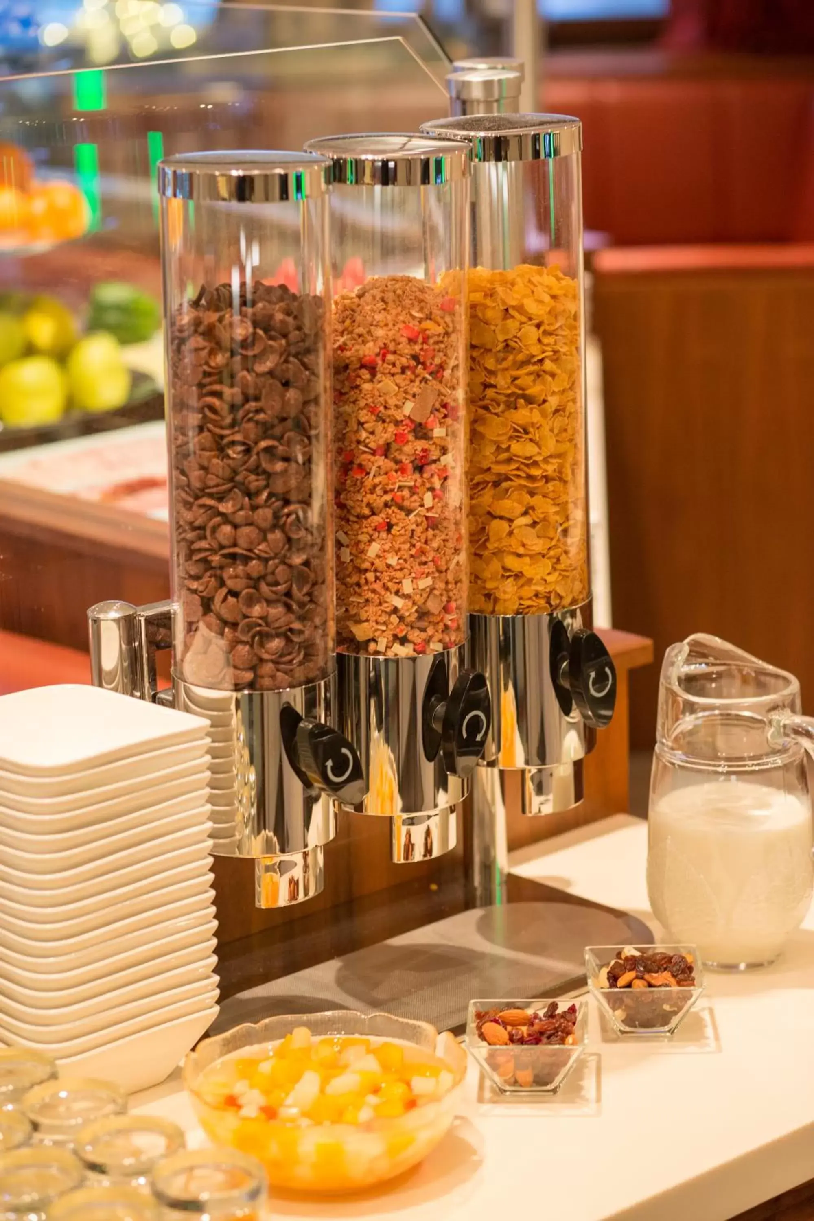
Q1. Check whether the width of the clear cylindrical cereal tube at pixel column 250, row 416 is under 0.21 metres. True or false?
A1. true

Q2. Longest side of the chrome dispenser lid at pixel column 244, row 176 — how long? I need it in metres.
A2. approximately 0.13 metres

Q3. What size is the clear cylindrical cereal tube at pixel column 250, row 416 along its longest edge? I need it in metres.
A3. approximately 0.41 metres

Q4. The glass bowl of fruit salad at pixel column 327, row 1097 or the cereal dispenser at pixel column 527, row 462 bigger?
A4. the cereal dispenser

